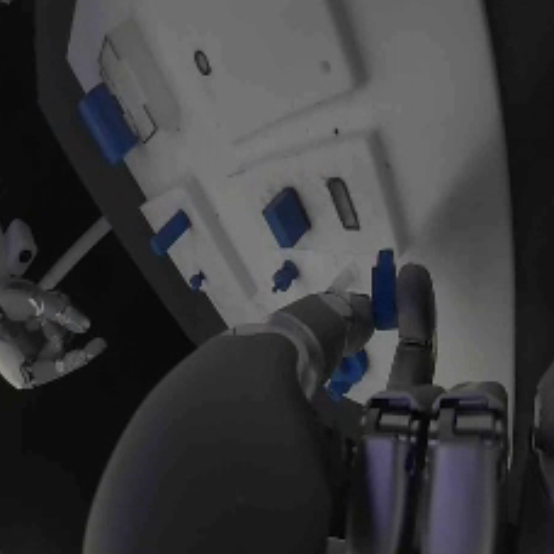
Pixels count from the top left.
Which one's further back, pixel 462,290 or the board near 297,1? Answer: Pixel 462,290 is the more distant one.
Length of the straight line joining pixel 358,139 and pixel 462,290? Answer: Straight line: 0.074 meters.
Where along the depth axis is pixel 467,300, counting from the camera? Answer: I'd estimate 0.139 meters.
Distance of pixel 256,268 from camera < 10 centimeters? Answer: no
